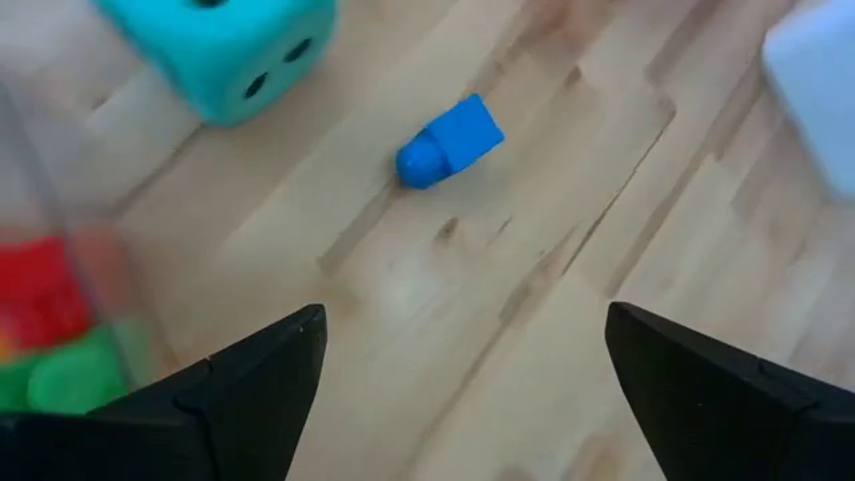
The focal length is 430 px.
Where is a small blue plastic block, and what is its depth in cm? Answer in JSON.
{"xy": [461, 135], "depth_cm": 24.2}
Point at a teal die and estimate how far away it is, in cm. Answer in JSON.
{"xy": [233, 48], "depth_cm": 16.6}
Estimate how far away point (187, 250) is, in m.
0.226
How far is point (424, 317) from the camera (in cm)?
26.6
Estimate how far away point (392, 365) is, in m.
0.259
